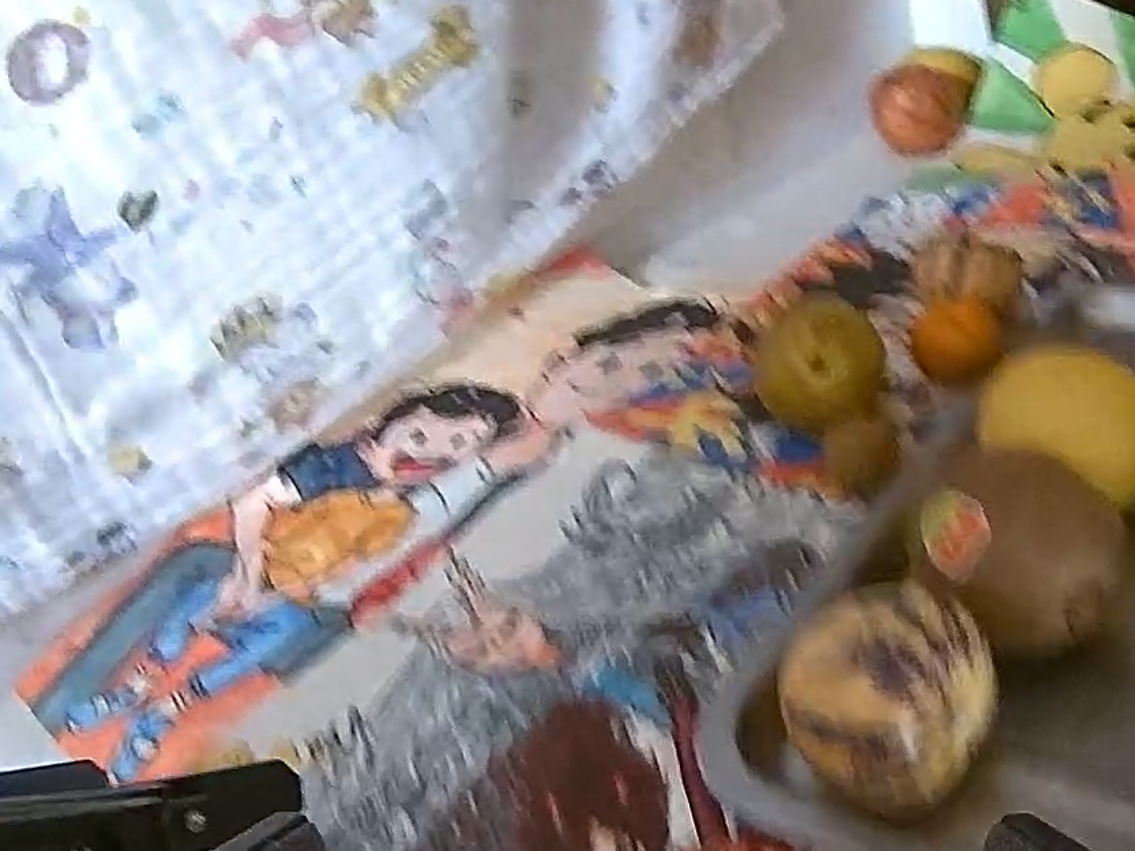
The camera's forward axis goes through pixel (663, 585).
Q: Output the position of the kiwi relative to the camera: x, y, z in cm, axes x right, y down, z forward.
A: (9.8, -0.3, 25.1)
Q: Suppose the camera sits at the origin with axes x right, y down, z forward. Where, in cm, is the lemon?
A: (12.6, -4.7, 28.6)
